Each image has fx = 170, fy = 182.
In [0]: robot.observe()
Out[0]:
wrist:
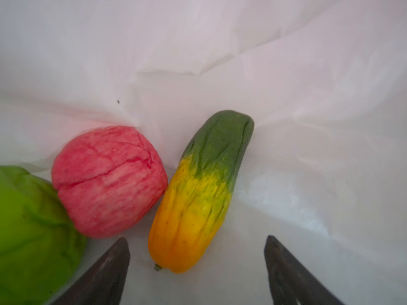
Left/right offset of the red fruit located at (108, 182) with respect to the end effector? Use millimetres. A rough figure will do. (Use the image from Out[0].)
Close to 53 mm to the left.
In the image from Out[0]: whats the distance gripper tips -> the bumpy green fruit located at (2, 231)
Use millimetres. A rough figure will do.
About 94 mm straight-line.
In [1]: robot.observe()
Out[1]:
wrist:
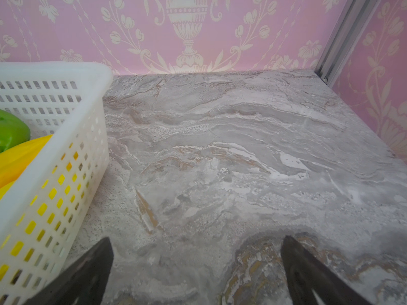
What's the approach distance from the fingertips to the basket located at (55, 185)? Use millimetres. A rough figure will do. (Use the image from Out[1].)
35 mm in the pointing direction.
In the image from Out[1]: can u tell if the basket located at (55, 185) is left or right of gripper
Left.
